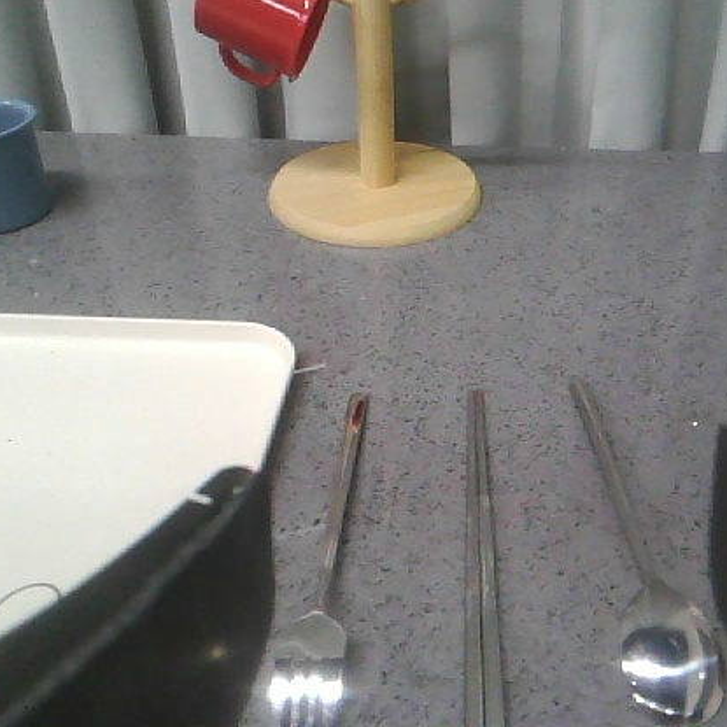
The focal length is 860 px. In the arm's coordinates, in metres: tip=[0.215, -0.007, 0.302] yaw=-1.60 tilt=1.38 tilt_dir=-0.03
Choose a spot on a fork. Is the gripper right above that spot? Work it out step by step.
Fork: at (307, 682)
Spot straight below the gripper: below the image
Offset right in the image ≈ -0.068 m
Offset up in the image ≈ 0.104 m
Image right, in the arm's axes = (cos(yaw), sin(yaw)) = (cos(-1.60), sin(-1.60)) = (-0.029, -1.000)
Image up, in the arm's axes = (-sin(yaw), cos(yaw)) = (1.000, -0.029)
Move = offset right · image right + offset up · image up = -0.068 · (-0.029, -1.000) + 0.104 · (1.000, -0.029) = (0.106, 0.065) m
Goal = tip + move = (0.215, -0.007) + (0.106, 0.065) = (0.321, 0.058) m
Length of the move = √(0.106² + 0.065²) = 0.124 m
Lined up (within 0.02 m)? 0.124 ≥ 0.02, so no
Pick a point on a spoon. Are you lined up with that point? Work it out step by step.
Spoon: at (670, 652)
Spot straight below the gripper: below the image
Offset right in the image ≈ 0.061 m
Offset up in the image ≈ 0.119 m
Image right, in the arm's axes = (cos(yaw), sin(yaw)) = (cos(-1.60), sin(-1.60)) = (-0.029, -1.000)
Image up, in the arm's axes = (-sin(yaw), cos(yaw)) = (1.000, -0.029)
Move = offset right · image right + offset up · image up = 0.061 · (-0.029, -1.000) + 0.119 · (1.000, -0.029) = (0.117, -0.064) m
Goal = tip + move = (0.215, -0.007) + (0.117, -0.064) = (0.332, -0.071) m
Length of the move = √(0.117² + (-0.064)²) = 0.133 m
Lined up (within 0.02 m)? 0.133 ≥ 0.02, so no
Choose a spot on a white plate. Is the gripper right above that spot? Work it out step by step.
White plate: at (74, 430)
Spot straight below the gripper: below the image
Offset right in the image ≈ -0.196 m
Offset up in the image ≈ 0.227 m
Image right, in the arm's axes = (cos(yaw), sin(yaw)) = (cos(-1.60), sin(-1.60)) = (-0.029, -1.000)
Image up, in the arm's axes = (-sin(yaw), cos(yaw)) = (1.000, -0.029)
Move = offset right · image right + offset up · image up = -0.196 · (-0.029, -1.000) + 0.227 · (1.000, -0.029) = (0.233, 0.189) m
Goal = tip + move = (0.215, -0.007) + (0.233, 0.189) = (0.448, 0.182) m
Length of the move = √(0.233² + 0.189²) = 0.300 m
Lined up (within 0.02 m)? 0.300 ≥ 0.02, so no
